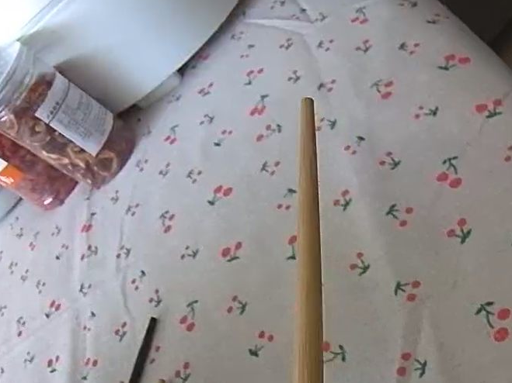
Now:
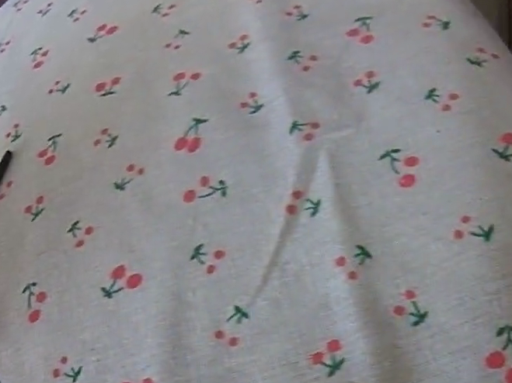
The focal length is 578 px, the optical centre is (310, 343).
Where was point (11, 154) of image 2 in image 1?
[155, 320]
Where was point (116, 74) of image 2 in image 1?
[238, 238]
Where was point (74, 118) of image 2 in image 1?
[207, 284]
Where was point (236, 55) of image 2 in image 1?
[341, 213]
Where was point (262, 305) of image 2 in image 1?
out of view
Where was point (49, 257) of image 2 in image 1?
out of view
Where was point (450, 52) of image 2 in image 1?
out of view
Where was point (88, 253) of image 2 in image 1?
out of view
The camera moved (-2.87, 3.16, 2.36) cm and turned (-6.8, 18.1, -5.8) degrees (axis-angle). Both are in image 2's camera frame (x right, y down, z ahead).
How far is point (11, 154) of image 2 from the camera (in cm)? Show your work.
Same point in image 1: (155, 320)
Lens distortion: too large to triangulate
Estimated depth ≈ 24.3 cm
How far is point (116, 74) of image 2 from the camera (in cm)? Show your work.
Same point in image 1: (238, 238)
Lens distortion: too large to triangulate
Estimated depth ≈ 24.5 cm
